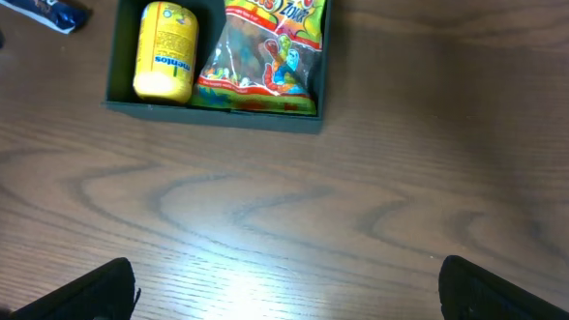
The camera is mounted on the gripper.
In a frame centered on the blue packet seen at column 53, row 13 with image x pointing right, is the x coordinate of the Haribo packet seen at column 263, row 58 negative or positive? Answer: positive
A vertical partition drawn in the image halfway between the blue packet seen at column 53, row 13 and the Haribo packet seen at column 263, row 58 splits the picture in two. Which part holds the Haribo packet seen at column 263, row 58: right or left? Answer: right
